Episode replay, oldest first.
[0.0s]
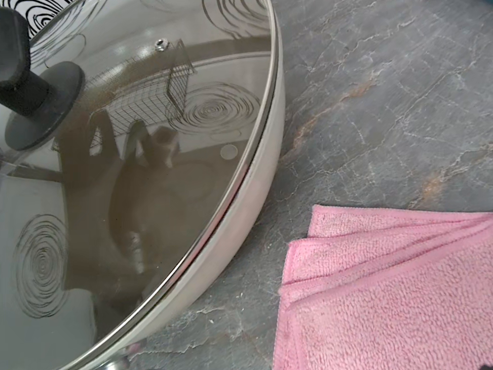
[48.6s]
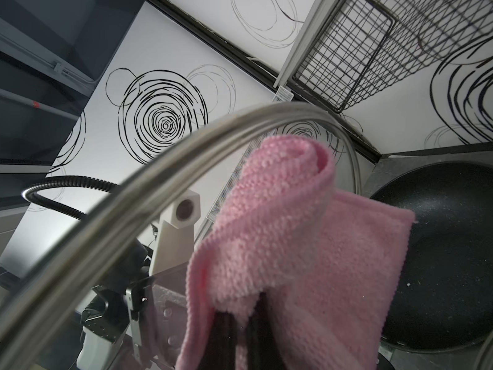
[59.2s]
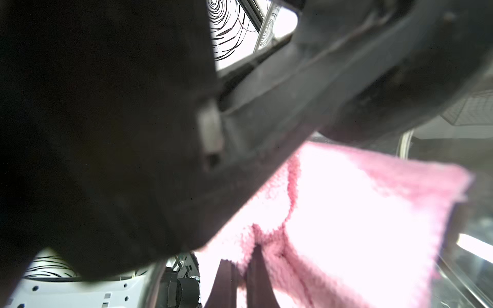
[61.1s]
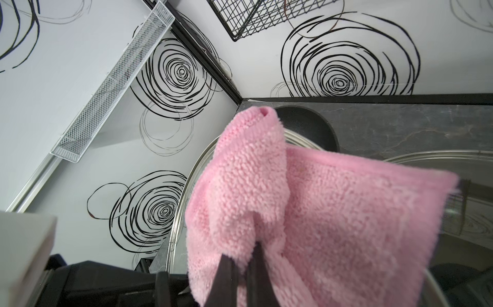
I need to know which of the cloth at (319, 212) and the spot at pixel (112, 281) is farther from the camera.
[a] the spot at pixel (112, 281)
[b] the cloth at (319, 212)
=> [a] the spot at pixel (112, 281)
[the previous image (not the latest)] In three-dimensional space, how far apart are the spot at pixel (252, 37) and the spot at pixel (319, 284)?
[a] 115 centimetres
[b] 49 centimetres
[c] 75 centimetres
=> [c] 75 centimetres
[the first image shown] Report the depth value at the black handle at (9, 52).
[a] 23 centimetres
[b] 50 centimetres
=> [a] 23 centimetres
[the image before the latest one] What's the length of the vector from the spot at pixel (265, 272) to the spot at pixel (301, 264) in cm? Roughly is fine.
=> 3 centimetres
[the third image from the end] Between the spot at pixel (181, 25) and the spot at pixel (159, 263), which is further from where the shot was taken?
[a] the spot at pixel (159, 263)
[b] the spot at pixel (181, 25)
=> [b] the spot at pixel (181, 25)
